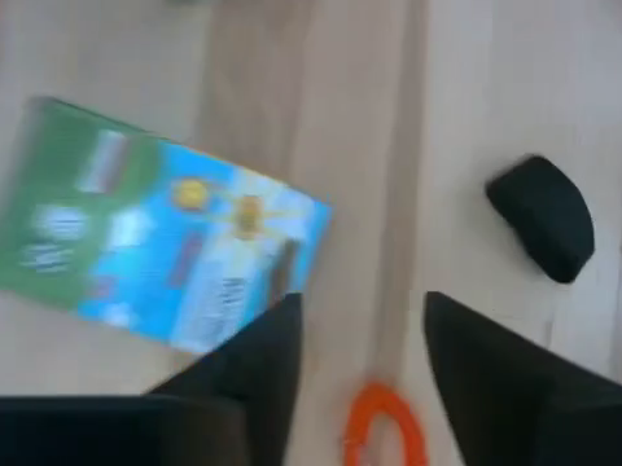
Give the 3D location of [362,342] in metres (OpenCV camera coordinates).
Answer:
(0.023, 0.050, 0.189)

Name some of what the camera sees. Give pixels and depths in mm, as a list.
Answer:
- small black clip [542,216]: 177 mm

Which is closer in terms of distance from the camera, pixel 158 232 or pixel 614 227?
pixel 158 232

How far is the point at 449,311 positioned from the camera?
0.090 metres

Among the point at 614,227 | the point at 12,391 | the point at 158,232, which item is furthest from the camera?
the point at 614,227

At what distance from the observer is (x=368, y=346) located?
0.621 ft

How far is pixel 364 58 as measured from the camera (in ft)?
0.644

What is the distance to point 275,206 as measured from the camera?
16.1 centimetres

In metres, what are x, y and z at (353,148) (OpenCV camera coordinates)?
(0.020, -0.039, 0.194)

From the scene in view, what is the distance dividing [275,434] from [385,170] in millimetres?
141

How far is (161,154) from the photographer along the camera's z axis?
0.159m

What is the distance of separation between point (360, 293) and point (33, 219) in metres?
0.132

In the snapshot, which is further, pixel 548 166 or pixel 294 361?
pixel 548 166

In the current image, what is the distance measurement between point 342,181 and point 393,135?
33mm

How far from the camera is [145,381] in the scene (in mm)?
182

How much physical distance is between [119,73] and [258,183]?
0.087 meters

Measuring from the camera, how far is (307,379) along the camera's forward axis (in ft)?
0.612

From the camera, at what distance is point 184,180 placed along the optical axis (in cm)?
15.9
